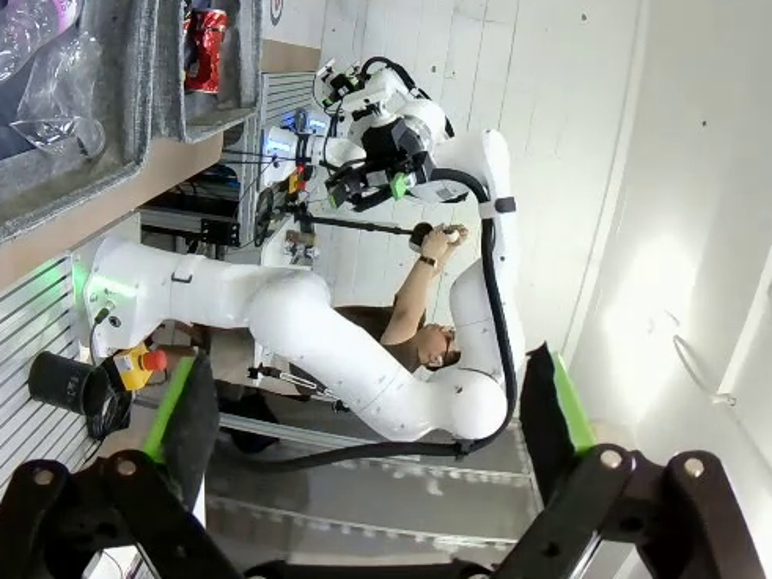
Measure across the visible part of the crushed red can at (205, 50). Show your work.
Actual span ≈ 11.7 cm
Edge pixels: (202, 91), (210, 9)
Span in the image = sqrt((210 - 202)^2 + (91 - 9)^2) = 82 px
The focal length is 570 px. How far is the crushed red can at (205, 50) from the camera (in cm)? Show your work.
Depth = focal length * actual span / span in the image = 570 * 11.7 / 82 = 81.3 cm
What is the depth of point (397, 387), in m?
0.822
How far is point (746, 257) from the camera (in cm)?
202.2
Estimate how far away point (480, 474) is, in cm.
358.5
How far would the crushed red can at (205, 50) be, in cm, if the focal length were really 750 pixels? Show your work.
Depth = focal length * actual span / span in the image = 750 * 11.7 / 82 = 107.0 cm
